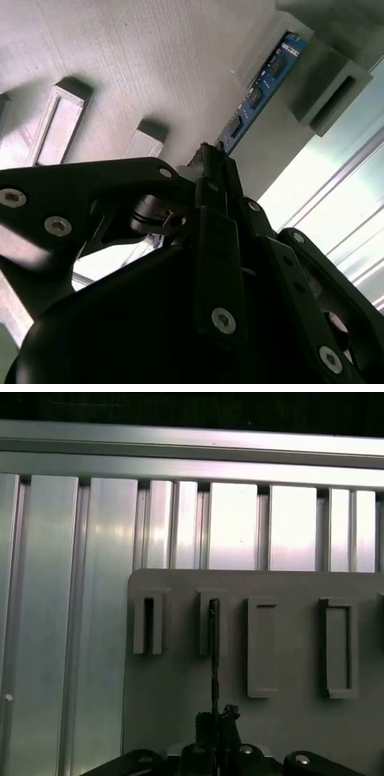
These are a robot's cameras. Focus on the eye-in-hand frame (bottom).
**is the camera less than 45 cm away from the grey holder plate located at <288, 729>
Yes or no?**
Yes

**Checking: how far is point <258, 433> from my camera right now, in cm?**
21.0 cm

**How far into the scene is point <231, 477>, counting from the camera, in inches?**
8.2 in

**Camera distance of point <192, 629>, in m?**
0.195 m

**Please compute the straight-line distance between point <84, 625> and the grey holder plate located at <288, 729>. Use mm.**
142 mm

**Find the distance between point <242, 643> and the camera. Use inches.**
7.6 in

